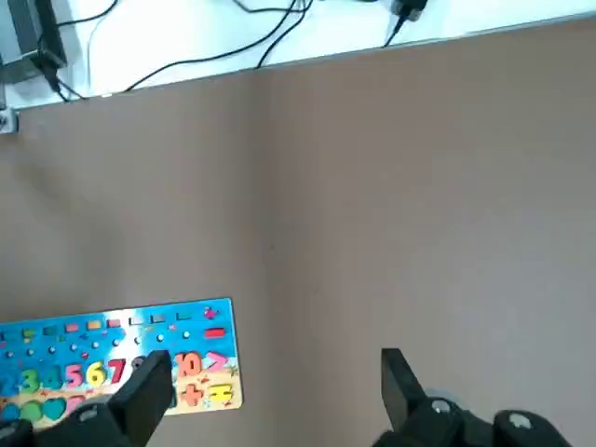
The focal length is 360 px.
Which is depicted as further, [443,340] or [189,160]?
[189,160]

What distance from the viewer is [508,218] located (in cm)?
57.1

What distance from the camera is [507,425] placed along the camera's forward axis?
88mm

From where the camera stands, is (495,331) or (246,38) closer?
(495,331)

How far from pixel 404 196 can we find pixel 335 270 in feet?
0.536

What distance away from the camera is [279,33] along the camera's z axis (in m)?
0.619

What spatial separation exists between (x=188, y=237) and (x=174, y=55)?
0.321 metres

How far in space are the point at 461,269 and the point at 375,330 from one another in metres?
0.167

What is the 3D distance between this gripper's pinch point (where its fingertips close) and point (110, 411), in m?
0.071

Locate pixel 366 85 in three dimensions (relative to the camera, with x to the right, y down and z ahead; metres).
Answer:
(0.112, -0.233, 0.598)

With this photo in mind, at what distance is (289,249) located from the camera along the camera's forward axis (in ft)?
1.947

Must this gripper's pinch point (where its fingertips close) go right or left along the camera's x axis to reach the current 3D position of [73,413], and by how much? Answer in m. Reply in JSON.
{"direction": "left", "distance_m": 0.052}

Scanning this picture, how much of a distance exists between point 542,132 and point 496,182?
0.108m

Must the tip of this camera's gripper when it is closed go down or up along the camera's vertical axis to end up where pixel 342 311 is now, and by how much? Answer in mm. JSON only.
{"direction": "down", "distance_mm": 85}

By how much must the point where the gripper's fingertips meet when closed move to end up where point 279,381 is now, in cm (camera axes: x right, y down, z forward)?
(-2.3, 19.9, 42.8)

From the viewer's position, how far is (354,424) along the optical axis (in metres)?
0.571

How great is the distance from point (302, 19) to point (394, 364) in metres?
0.640

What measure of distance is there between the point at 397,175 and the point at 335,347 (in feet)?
0.972

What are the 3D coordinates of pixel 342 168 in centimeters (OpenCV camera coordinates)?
(7.1, -9.4, 59.4)

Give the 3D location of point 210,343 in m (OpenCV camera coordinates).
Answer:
(-0.145, 0.194, 0.591)

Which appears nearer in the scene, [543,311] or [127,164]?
[543,311]

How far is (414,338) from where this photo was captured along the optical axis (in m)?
0.572

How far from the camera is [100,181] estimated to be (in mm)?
622

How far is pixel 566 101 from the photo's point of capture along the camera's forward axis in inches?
22.56

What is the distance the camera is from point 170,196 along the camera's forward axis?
2.007ft
